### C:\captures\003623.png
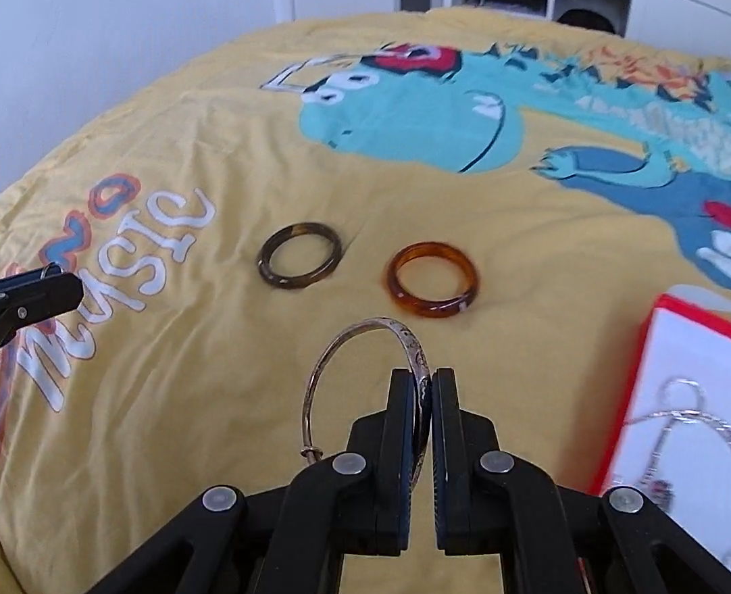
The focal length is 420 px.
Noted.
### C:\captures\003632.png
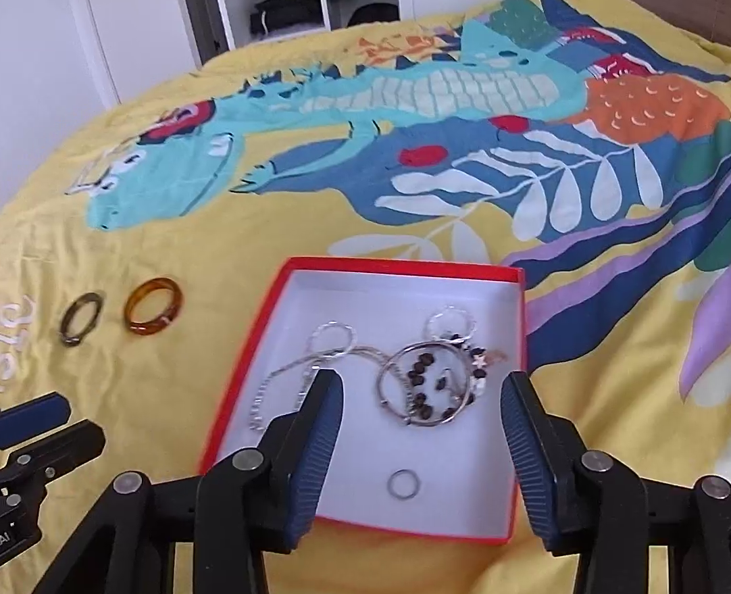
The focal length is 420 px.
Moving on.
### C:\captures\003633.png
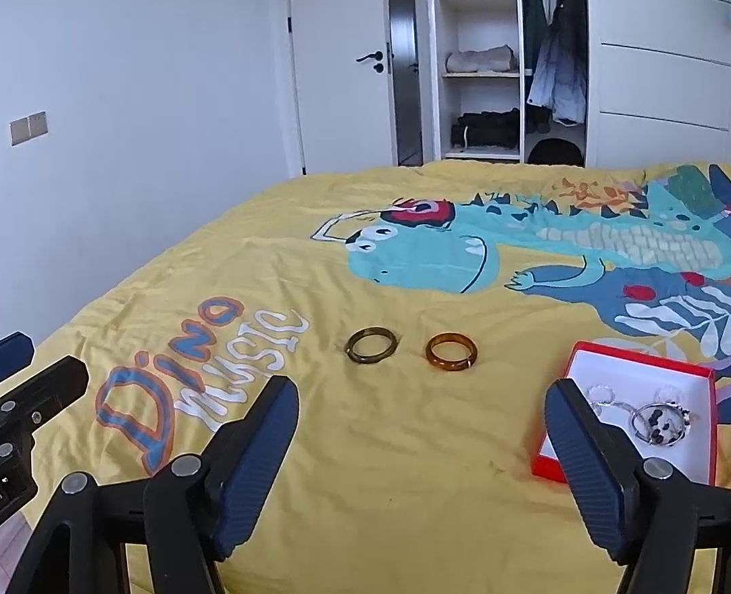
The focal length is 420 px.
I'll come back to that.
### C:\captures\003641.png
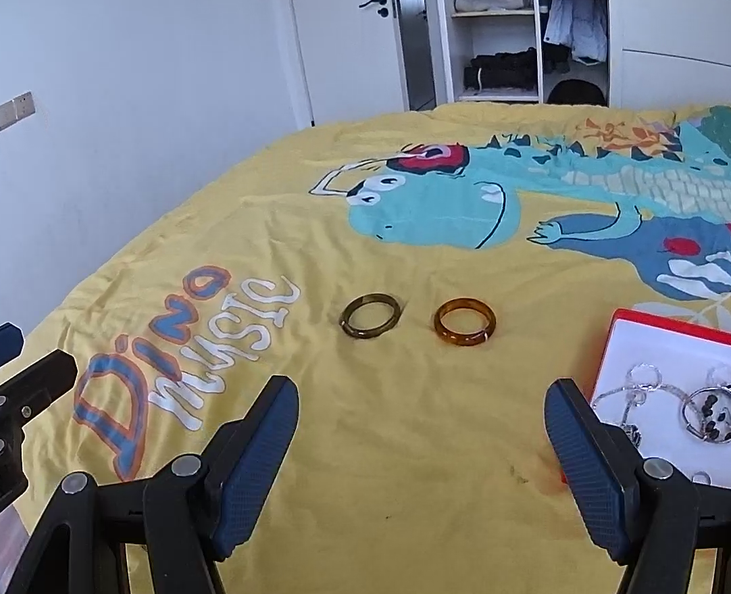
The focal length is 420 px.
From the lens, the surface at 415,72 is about 187.5 cm away.
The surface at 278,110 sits 236.7 cm from the camera.
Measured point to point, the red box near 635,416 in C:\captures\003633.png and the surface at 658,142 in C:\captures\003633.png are 150.9 cm apart.
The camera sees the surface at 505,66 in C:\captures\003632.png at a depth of 70.5 cm.
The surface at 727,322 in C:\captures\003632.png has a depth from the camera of 24.8 cm.
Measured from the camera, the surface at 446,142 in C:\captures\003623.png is 47.2 cm away.
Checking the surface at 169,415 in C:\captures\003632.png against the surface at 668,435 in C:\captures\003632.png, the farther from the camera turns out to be the surface at 169,415 in C:\captures\003632.png.
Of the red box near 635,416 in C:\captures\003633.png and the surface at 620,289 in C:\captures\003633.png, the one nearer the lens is the red box near 635,416 in C:\captures\003633.png.
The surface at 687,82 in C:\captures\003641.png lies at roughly 108.4 cm from the camera.
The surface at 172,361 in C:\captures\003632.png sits 36.2 cm from the camera.
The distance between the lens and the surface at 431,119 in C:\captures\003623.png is 51.7 cm.
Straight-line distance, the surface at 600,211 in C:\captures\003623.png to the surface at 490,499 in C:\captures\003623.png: 38.3 cm.
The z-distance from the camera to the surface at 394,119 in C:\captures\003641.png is 127.7 cm.
